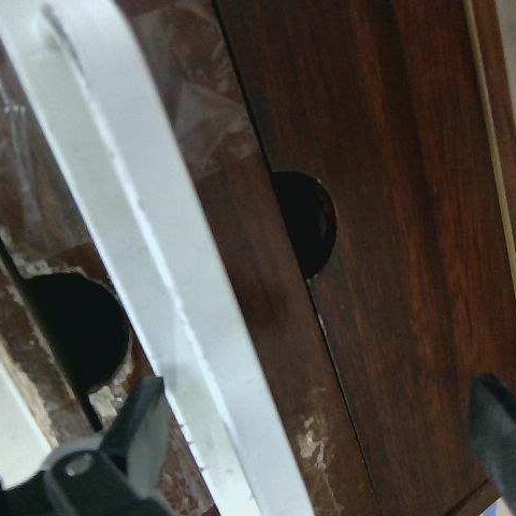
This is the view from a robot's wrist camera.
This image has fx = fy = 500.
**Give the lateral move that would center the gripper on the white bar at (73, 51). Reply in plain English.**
It comes to 56 millimeters left.

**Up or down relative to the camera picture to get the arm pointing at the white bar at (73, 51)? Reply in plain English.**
Nudge it up.

